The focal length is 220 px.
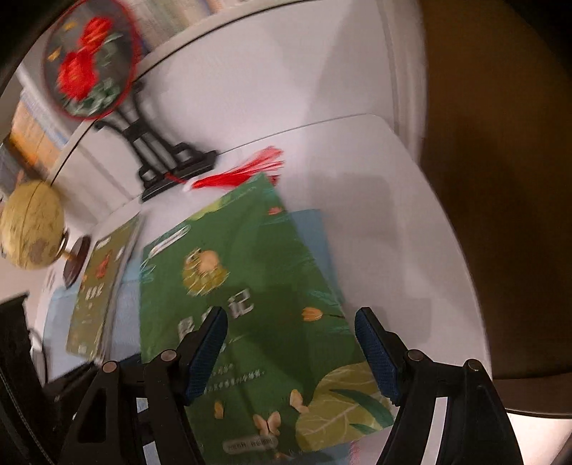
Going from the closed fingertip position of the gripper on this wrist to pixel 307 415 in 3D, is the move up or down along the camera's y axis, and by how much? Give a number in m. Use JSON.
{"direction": "down", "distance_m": 0.052}

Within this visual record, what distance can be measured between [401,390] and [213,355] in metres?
0.080

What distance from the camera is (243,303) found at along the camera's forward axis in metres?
0.144

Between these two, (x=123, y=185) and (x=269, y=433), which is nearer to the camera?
(x=269, y=433)

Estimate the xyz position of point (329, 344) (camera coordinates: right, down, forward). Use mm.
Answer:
(23, 50, 112)

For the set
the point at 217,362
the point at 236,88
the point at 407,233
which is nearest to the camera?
the point at 217,362

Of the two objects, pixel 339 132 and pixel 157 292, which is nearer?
pixel 157 292

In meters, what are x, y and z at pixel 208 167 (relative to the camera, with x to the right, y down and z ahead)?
(-0.111, -0.118, 0.275)

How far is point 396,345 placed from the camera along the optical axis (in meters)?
0.078

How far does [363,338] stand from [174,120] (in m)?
0.324

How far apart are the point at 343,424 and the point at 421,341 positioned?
0.069 meters

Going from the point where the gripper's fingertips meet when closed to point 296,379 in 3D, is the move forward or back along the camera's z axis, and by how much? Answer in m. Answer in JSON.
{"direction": "back", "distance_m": 0.021}

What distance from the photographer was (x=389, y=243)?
15.0 centimetres

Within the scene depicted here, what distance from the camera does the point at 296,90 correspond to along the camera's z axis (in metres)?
0.218

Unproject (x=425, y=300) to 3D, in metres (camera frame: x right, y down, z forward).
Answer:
(0.091, 0.031, 0.123)

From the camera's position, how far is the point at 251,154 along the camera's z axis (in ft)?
0.859

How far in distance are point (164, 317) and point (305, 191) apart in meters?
0.170

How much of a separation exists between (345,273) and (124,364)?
9.06 inches

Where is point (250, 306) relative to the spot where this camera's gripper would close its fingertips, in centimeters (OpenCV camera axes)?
(-2.6, -0.1, 1.2)

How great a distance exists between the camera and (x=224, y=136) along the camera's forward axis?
27.0 cm

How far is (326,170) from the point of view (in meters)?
0.206

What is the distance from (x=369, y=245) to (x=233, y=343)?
0.382ft

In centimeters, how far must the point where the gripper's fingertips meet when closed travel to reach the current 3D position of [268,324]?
1.5

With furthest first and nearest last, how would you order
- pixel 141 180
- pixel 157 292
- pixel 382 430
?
pixel 141 180 → pixel 157 292 → pixel 382 430

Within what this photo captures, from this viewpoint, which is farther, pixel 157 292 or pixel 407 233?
pixel 157 292

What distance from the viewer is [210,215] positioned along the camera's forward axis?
207mm

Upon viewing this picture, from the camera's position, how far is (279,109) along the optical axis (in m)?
0.242
